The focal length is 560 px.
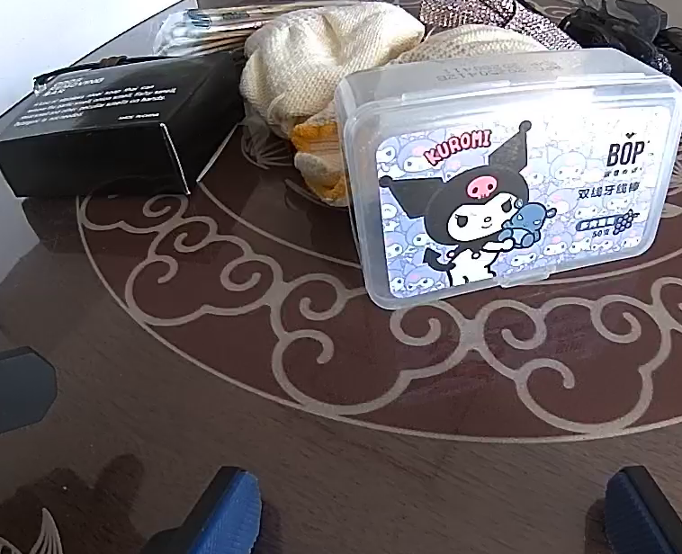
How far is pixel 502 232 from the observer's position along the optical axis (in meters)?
0.139

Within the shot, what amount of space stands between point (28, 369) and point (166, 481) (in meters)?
0.043

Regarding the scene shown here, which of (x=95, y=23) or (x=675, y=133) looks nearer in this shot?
(x=675, y=133)

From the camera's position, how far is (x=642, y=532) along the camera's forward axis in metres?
0.080

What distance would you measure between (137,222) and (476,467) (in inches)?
5.78

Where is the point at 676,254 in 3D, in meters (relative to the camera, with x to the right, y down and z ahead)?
(0.104, -0.009, 0.153)

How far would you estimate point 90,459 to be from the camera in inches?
5.18

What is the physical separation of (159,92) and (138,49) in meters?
0.173

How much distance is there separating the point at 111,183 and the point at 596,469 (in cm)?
19.6

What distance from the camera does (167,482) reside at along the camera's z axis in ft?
0.408

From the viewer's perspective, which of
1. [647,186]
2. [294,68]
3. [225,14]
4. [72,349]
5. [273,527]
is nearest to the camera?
[273,527]

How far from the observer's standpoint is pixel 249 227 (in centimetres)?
18.4

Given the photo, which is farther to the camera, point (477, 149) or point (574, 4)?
point (574, 4)

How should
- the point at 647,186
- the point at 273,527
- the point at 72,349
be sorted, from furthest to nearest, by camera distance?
the point at 72,349
the point at 647,186
the point at 273,527

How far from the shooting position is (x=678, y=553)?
6.8 centimetres

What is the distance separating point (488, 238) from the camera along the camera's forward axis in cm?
14.0

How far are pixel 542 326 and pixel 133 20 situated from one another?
376mm

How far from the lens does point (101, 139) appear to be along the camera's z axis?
192 millimetres

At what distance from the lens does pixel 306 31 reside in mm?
208

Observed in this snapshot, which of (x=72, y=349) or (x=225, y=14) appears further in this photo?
(x=225, y=14)

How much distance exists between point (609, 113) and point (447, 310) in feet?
0.221

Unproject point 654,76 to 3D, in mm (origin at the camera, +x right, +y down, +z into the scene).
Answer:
(77, -53, 119)

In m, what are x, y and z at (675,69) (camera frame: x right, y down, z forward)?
(0.152, -0.103, 0.216)
